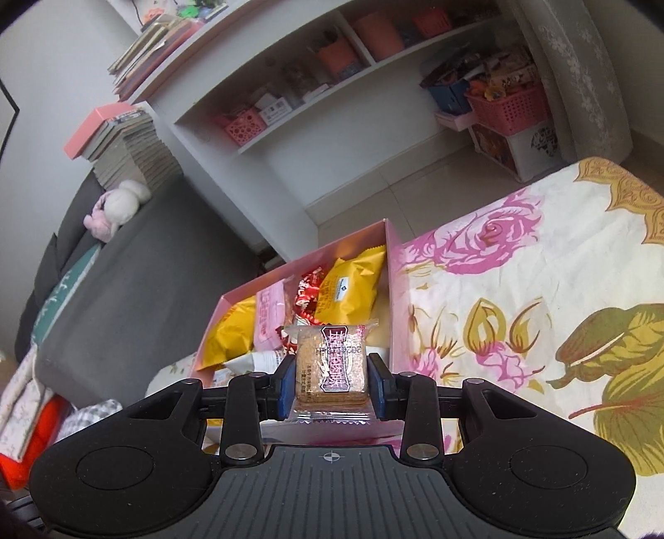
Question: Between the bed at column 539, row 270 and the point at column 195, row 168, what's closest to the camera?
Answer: the bed at column 539, row 270

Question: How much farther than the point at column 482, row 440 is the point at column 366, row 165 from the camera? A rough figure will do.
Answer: about 101 cm

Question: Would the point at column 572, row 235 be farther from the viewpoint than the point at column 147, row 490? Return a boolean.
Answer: true

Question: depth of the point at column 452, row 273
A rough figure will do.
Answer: about 26 cm

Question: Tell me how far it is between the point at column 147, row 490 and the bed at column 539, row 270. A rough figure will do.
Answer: about 26 cm

